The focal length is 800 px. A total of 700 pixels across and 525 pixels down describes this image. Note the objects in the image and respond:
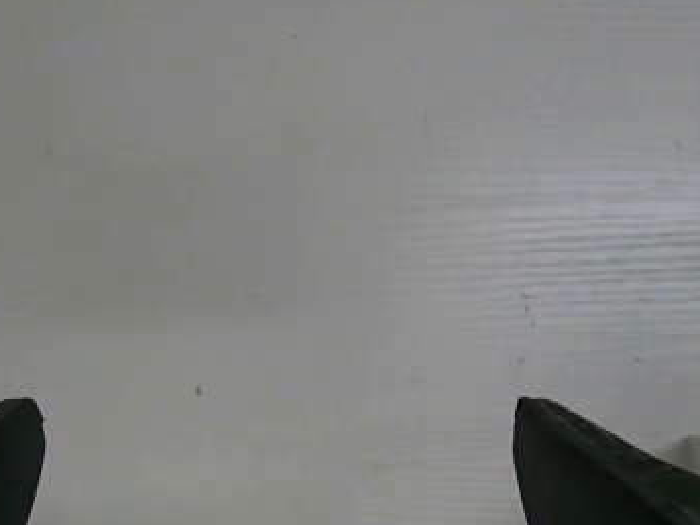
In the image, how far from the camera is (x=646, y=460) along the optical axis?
0.107 metres

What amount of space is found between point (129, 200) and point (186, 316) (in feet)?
0.162

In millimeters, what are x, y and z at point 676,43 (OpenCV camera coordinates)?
(124, -83, 317)

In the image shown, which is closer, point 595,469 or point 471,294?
point 595,469

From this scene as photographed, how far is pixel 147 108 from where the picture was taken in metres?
0.305

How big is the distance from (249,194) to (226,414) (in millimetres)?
82

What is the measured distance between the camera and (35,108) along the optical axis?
304 mm

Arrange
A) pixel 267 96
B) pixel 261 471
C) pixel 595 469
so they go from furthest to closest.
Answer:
pixel 267 96 → pixel 261 471 → pixel 595 469

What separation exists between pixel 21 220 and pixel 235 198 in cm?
8.1

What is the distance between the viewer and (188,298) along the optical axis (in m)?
0.293

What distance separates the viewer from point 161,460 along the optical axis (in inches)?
11.12

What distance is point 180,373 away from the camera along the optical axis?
0.946 feet

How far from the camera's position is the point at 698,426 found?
292 millimetres

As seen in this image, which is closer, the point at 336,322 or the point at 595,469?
the point at 595,469

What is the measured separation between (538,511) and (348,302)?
16.6 cm

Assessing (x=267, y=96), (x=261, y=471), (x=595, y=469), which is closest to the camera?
(x=595, y=469)

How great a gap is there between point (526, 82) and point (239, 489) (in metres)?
0.186

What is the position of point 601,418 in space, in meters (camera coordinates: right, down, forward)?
(0.091, 0.057, 0.292)

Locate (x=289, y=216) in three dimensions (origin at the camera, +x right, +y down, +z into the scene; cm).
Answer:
(-2.3, -1.7, 30.0)

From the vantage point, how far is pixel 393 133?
0.307 metres

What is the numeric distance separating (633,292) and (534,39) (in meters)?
0.103

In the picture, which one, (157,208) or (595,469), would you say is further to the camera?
(157,208)

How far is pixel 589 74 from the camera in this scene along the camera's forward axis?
314 millimetres
